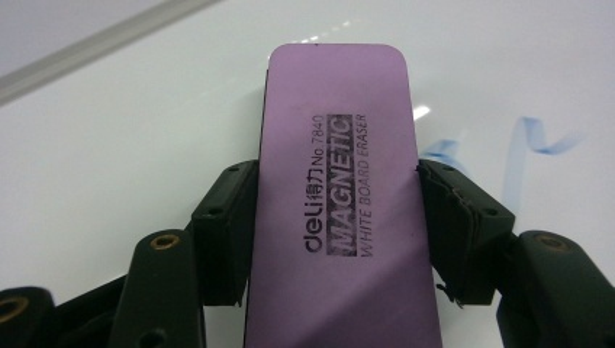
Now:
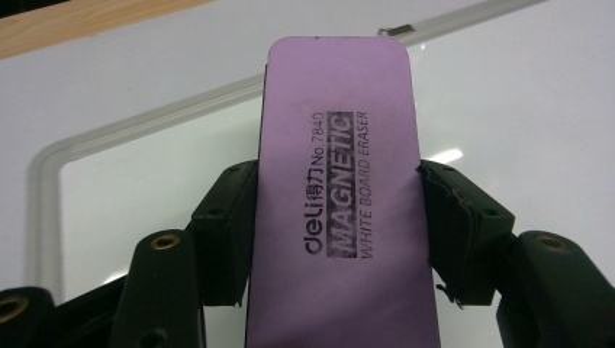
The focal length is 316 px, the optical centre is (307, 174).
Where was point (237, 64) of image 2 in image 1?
[92, 23]
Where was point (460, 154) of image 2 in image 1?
hidden
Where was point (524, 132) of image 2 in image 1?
[428, 47]
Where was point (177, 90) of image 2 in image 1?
[18, 65]
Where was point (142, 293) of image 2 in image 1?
on the gripper
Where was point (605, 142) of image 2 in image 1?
[518, 44]
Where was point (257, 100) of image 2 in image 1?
[110, 60]
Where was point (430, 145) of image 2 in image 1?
hidden
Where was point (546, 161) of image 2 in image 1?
[454, 76]
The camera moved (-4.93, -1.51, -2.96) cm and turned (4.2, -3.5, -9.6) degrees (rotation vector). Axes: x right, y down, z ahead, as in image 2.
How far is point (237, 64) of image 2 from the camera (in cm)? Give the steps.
Same point in image 1: (92, 23)
Lens distortion: small
Corrected for the turn = (92, 23) rotated by (-4.2, 3.5, 9.6) degrees = (150, 26)
Disparity in x = 150 - 237 = -87 px
Pixels from centre = 150 - 307 = -157 px
Depth = (focal length · move right - pixels from centre · move ahead) / disparity = (316 · (-4.93) - (-157) · (-2.96)) / (-87) = (-1557.88 - 464.72) / (-87) = -2022.6 / (-87) = 23.2 cm
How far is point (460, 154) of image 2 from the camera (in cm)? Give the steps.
Same point in image 1: hidden, so can't triangulate
Estimated depth ≈ 17.7 cm
